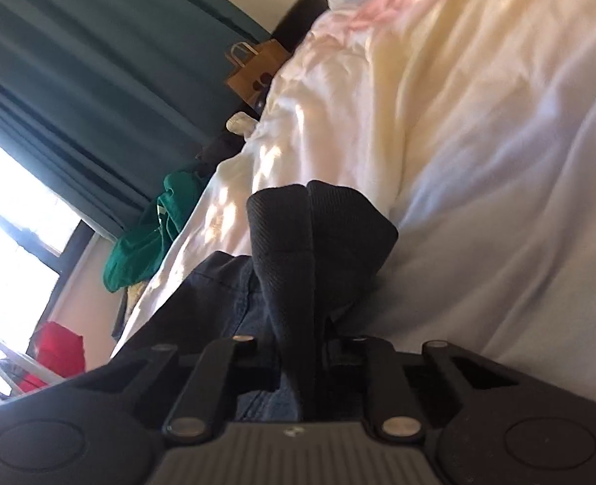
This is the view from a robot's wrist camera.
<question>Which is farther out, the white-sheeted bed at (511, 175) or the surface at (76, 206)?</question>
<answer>surface at (76, 206)</answer>
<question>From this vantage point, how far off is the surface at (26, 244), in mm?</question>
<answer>1405</answer>
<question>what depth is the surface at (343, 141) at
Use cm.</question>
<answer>29.6</answer>
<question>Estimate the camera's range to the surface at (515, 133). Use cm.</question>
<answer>13.9</answer>
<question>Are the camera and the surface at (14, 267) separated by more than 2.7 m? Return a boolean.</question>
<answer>false</answer>
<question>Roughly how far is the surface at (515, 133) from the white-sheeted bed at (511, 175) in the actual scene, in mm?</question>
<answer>26</answer>
